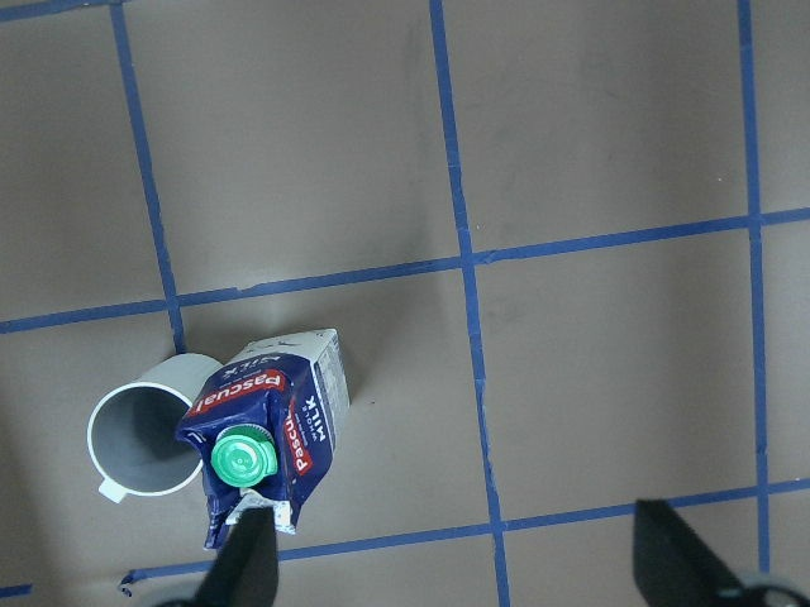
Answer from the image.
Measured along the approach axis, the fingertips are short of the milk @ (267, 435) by 15.2 cm.
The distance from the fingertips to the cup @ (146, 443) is 37.7 cm.
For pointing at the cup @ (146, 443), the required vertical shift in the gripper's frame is down.
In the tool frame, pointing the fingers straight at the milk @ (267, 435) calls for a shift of 8.7 cm to the left and 3.0 cm down.
